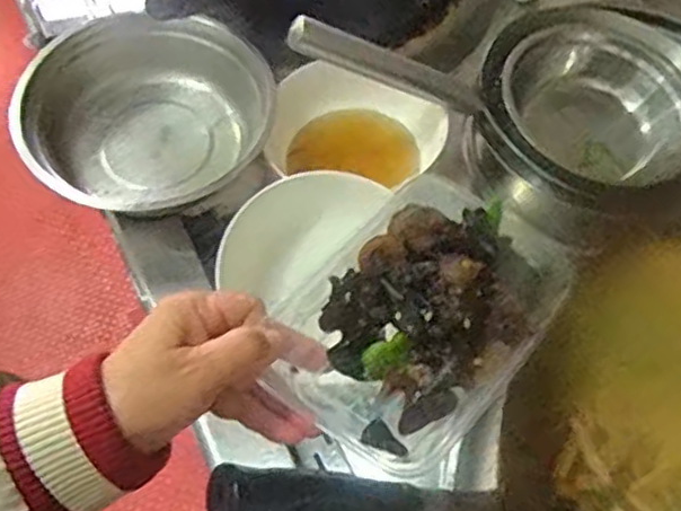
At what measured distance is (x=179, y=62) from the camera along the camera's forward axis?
0.863 metres

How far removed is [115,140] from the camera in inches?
33.52

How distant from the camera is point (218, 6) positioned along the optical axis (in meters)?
0.849

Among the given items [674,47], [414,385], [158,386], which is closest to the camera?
[158,386]

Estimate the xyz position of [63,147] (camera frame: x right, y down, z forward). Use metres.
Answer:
(-0.312, -0.122, 0.846)

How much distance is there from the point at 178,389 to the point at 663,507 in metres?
0.386

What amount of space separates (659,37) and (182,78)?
1.743 ft

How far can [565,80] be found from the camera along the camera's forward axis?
845mm

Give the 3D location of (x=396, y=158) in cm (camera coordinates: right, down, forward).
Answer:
(6.4, -11.1, 86.8)

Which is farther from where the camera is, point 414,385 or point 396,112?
point 396,112

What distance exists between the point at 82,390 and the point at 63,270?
4.886 ft

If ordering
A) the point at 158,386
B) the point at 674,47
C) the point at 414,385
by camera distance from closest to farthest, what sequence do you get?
the point at 158,386
the point at 414,385
the point at 674,47

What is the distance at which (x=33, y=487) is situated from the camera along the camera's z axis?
0.342 metres

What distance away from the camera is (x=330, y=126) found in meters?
0.844

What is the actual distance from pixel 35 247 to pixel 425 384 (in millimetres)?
1599

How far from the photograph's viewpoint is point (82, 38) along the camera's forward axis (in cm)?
83.1

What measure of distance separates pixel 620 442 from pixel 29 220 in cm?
158.0

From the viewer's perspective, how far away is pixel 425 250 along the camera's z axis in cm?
42.6

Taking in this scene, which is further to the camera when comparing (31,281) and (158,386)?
(31,281)

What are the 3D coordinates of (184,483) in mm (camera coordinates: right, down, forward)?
(-290, 422, 1394)

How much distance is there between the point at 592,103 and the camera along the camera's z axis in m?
0.855

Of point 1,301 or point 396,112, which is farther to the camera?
point 1,301

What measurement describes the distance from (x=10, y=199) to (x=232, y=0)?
1.219 meters
